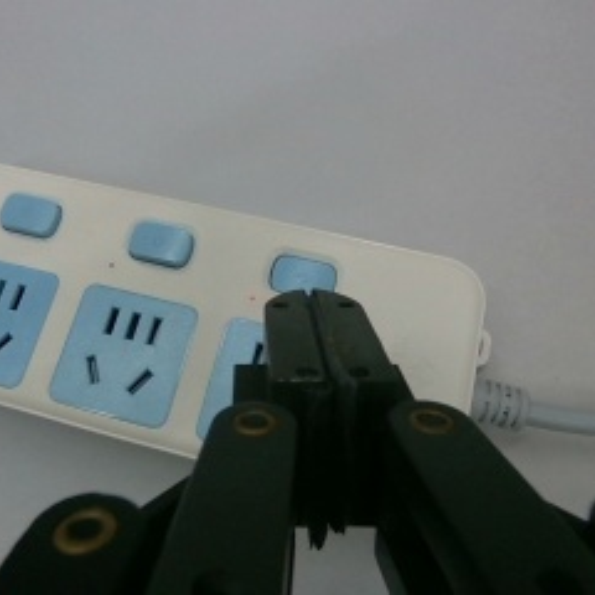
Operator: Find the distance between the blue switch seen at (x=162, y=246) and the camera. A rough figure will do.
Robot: 15 cm
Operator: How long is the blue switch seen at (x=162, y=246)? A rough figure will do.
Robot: 2 cm
